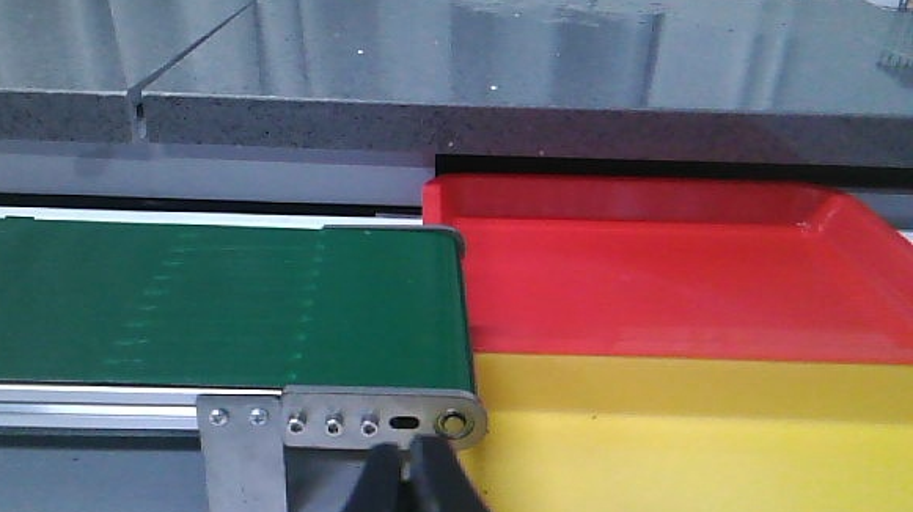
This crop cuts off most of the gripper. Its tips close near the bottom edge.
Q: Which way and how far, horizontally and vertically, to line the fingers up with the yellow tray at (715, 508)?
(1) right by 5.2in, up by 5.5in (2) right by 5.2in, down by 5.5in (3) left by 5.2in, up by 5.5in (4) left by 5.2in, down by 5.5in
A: 2
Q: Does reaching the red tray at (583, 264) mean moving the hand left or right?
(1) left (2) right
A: 2
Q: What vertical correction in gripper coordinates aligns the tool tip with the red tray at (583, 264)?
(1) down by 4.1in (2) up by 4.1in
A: 1
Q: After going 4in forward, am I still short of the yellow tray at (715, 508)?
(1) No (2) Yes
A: 2
